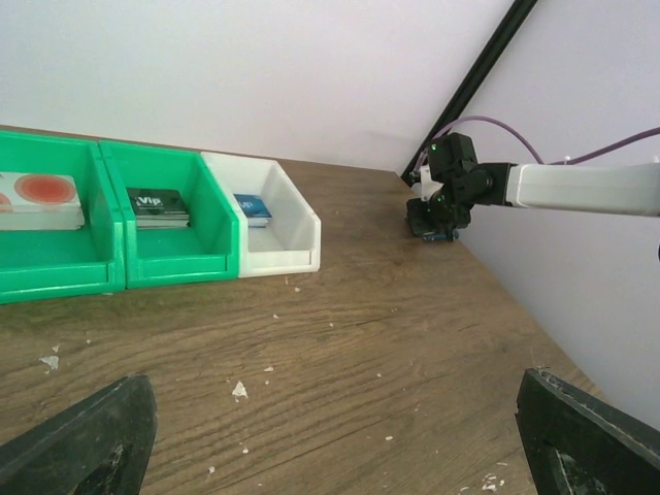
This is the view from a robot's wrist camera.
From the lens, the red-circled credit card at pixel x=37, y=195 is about 41.7 centimetres away.
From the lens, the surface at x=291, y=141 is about 79.1 centimetres away.
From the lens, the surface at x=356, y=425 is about 42.5 centimetres away.
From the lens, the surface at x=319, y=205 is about 73.1 centimetres away.
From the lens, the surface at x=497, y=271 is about 88.8 centimetres away.
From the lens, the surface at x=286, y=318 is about 49.4 centimetres away.
